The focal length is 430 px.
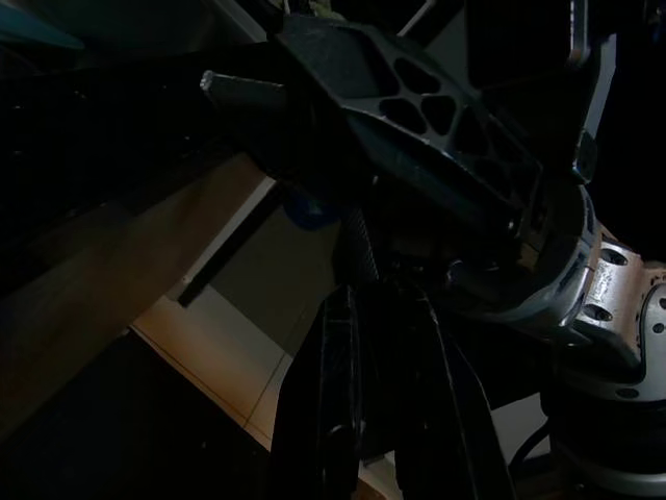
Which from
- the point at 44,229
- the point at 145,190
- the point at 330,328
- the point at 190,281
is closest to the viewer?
the point at 330,328

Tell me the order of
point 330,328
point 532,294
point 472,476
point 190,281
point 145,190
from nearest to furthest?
point 472,476, point 330,328, point 532,294, point 145,190, point 190,281

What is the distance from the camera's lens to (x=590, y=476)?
7.81 inches

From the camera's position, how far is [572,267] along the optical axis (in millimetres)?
138

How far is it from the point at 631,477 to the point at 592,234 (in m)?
0.124

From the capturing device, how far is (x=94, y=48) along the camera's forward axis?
51.9 cm

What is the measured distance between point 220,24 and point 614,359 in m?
0.504

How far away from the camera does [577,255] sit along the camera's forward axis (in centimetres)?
13.4

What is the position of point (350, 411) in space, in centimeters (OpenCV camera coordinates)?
(0.3, 2.7, 6.8)

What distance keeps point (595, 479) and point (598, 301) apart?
0.335 feet

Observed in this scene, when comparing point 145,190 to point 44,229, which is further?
point 145,190

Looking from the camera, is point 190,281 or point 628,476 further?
point 190,281

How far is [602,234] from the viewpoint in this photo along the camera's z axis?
15.2 centimetres

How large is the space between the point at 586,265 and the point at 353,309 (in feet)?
0.314

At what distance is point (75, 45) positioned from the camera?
1.690ft

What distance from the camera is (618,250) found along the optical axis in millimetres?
157

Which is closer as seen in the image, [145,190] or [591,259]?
[591,259]

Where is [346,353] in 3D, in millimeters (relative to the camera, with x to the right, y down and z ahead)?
(2, 19, 77)

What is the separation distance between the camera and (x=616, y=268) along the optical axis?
0.511 ft

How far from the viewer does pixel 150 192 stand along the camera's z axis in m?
0.231

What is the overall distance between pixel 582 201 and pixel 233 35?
474 millimetres

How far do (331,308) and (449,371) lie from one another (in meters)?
0.027

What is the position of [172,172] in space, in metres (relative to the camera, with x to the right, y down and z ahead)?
(-0.092, -0.043, 0.242)
